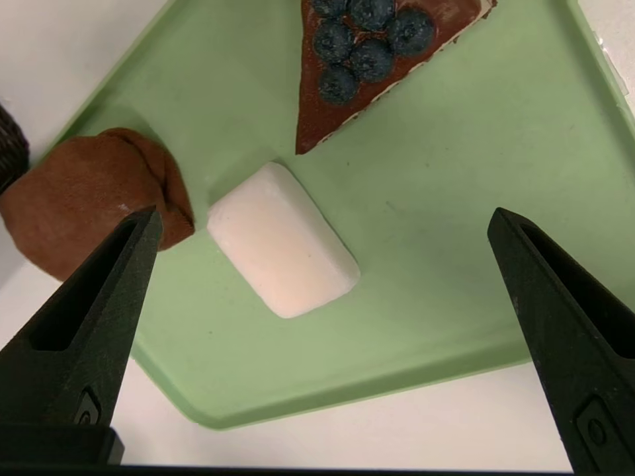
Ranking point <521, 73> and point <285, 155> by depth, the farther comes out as point <285, 155>.
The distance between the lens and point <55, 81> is 27.3 cm.
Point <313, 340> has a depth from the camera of 30.4 cm.
